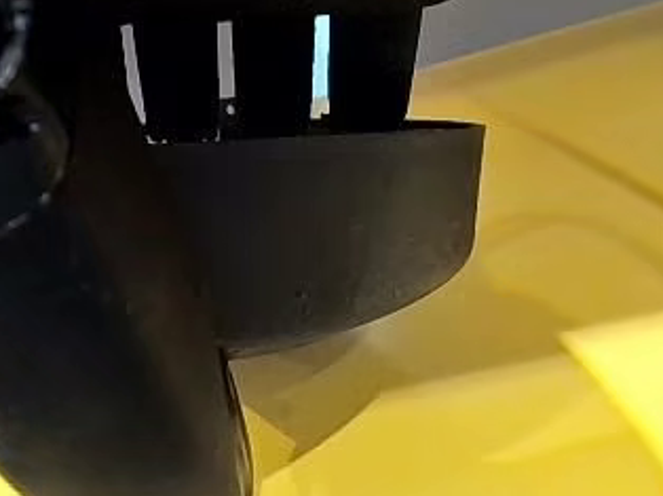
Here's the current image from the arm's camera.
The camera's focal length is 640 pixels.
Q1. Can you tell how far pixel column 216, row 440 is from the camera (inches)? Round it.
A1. Maybe 3 in.

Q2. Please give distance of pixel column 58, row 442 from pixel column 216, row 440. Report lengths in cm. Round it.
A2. I'd say 2 cm.

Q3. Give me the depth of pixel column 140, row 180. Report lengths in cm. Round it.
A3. Roughly 7 cm from the viewpoint.

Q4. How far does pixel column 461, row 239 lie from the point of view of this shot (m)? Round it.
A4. Close to 0.11 m.

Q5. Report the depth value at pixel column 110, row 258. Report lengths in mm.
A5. The camera is 61 mm from pixel column 110, row 258.

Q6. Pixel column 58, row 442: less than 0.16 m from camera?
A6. yes

